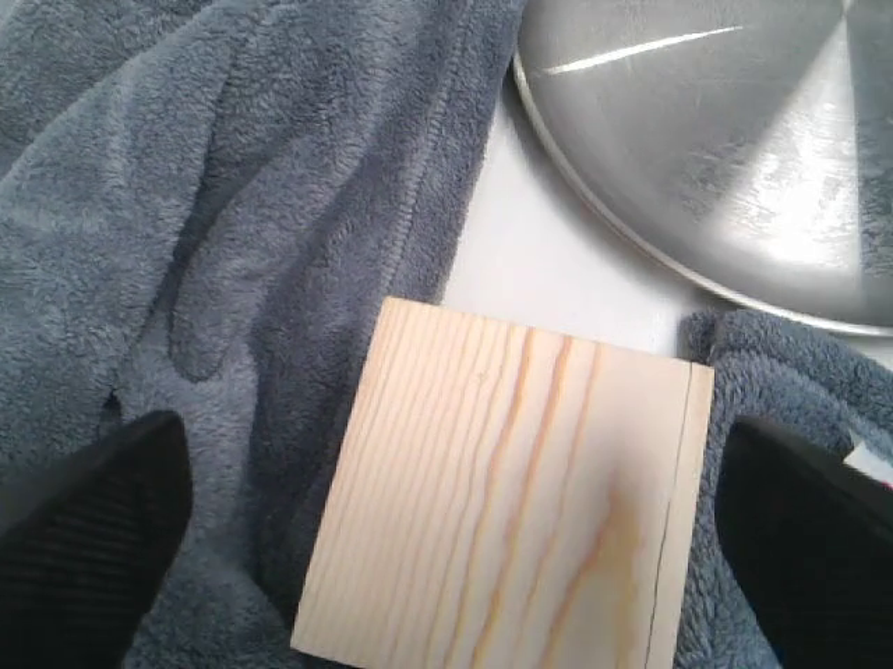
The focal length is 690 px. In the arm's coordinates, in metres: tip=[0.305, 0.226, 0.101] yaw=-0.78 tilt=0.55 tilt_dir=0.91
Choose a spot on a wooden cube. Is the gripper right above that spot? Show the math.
Wooden cube: at (515, 501)
Where the gripper would land: (460, 486)
Gap right in the image ≈ 0.012 m
Gap up in the image ≈ -0.004 m
Image right, in the arm's axes = (cos(yaw), sin(yaw)) = (cos(-0.78), sin(-0.78)) = (0.711, -0.703)
Image up, in the arm's axes = (-sin(yaw), cos(yaw)) = (0.703, 0.711)
Move = gap right × image right + gap up × image up = 0.012 × (0.711, -0.703) + (-0.004) × (0.703, 0.711) = (0.006, -0.011) m
New position = tip + move = (0.305, 0.226) + (0.006, -0.011) = (0.311, 0.215) m
Distance to move = √(0.006² + (-0.011)²) = 0.013 m
Lined up (within 0.02 m)? 0.013 < 0.02, so yes
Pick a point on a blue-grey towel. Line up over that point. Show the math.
Blue-grey towel: at (281, 209)
Where the gripper would land: (460, 486)
Gap right in the image ≈ -0.063 m
Gap up in the image ≈ 0.085 m
Image right, in the arm's axes = (cos(yaw), sin(yaw)) = (cos(-0.78), sin(-0.78)) = (0.711, -0.703)
Image up, in the arm's axes = (-sin(yaw), cos(yaw)) = (0.703, 0.711)
Move = gap right × image right + gap up × image up = -0.063 × (0.711, -0.703) + 0.085 × (0.703, 0.711) = (0.015, 0.105) m
New position = tip + move = (0.305, 0.226) + (0.015, 0.105) = (0.320, 0.331) m
Distance to move = √(0.015² + 0.105²) = 0.106 m
Lined up to begin with (within 0.02 m)? 0.106 ≥ 0.02, so no
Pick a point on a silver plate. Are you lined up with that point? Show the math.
Silver plate: at (712, 141)
Where the gripper would land: (460, 486)
Gap right in the image ≈ 0.090 m
Gap up in the image ≈ 0.121 m
Image right, in the arm's axes = (cos(yaw), sin(yaw)) = (cos(-0.78), sin(-0.78)) = (0.711, -0.703)
Image up, in the arm's axes = (-sin(yaw), cos(yaw)) = (0.703, 0.711)
Move = gap right × image right + gap up × image up = 0.090 × (0.711, -0.703) + 0.121 × (0.703, 0.711) = (0.149, 0.023) m
New position = tip + move = (0.305, 0.226) + (0.149, 0.023) = (0.454, 0.249) m
Distance to move = √(0.149² + 0.023²) = 0.151 m
Lined up (within 0.02 m)? 0.151 ≥ 0.02, so no
